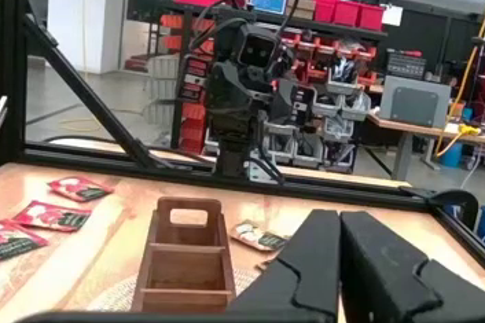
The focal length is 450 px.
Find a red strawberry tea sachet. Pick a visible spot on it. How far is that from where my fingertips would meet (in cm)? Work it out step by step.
Where the fingertips would meet: at (336, 219), depth ≈ 10.9 cm
Red strawberry tea sachet: at (48, 216), depth ≈ 55.2 cm
Ahead = object depth - fingertip depth = 55.2 - 10.9 = 44.3 cm
Right of the fingertips ≈ -31.7 cm
Down from the fingertips ≈ 7.2 cm
Total distance = √(ahead² + right² + down²) = √(44.3² + (-31.7)² + 7.2²) = 54.9 cm
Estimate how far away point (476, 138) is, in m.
2.308
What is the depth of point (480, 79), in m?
3.727
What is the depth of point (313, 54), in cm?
228.3
